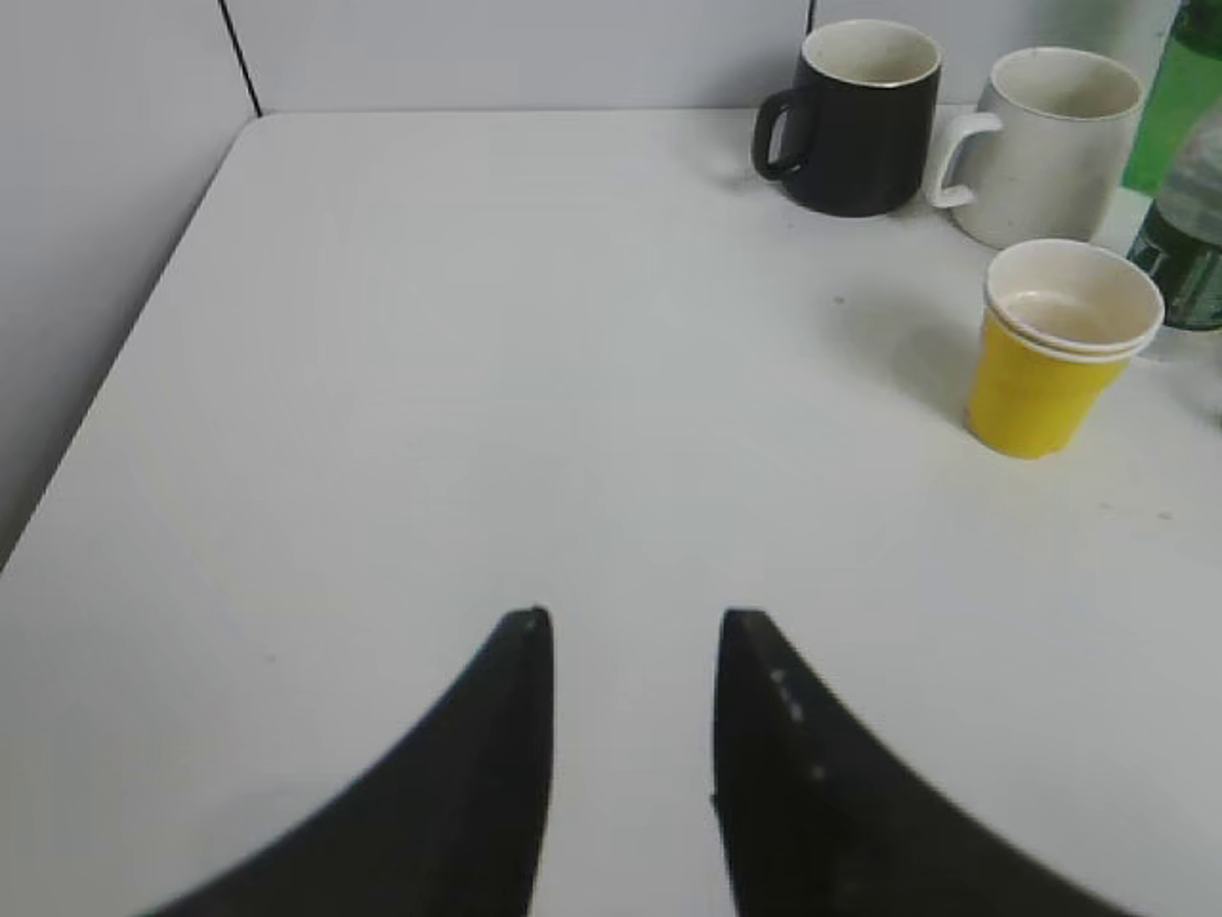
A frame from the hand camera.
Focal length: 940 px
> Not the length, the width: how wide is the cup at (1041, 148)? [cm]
9.8
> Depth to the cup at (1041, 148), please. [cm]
51.4
